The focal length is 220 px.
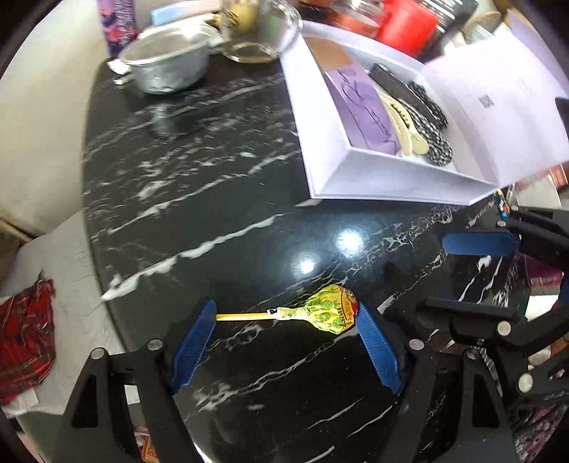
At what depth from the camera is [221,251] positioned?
13.5 cm

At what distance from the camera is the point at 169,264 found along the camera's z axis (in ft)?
0.413

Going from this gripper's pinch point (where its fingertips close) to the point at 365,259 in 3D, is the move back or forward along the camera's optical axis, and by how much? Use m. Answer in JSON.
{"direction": "forward", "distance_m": 0.022}

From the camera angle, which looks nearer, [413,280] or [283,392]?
[283,392]

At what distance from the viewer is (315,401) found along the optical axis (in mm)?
119

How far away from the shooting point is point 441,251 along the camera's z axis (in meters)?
0.173

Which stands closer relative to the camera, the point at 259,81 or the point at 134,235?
the point at 134,235

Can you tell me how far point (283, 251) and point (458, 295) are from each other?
0.618 ft

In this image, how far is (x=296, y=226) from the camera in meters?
0.149

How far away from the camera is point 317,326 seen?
10.9 cm

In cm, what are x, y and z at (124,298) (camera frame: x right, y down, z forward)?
(-10.6, 3.8, 11.3)

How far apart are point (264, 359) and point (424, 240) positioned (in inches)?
6.58

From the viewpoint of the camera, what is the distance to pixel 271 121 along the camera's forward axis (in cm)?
17.1

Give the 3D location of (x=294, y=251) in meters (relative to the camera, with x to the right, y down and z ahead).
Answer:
(0.008, 0.007, 0.144)

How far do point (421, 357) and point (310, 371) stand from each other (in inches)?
3.29

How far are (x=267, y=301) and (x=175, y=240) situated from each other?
7.2 centimetres

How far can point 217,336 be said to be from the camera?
12.1 centimetres

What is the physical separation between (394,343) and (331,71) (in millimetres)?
174

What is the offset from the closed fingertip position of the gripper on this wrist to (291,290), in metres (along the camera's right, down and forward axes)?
(0.005, -0.003, 0.006)

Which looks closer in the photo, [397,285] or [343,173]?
[343,173]

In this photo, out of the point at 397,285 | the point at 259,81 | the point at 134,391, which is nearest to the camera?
the point at 134,391

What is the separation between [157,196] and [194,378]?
0.414ft

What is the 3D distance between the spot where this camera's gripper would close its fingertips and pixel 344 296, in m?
0.040

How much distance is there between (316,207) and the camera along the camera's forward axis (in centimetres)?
15.6

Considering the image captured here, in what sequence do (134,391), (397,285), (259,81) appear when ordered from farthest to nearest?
(259,81)
(397,285)
(134,391)

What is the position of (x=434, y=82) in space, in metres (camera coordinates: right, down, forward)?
(0.224, -0.234, 0.199)

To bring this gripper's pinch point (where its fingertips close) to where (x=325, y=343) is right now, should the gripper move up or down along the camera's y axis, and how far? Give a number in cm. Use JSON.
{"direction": "down", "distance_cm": 3.3}
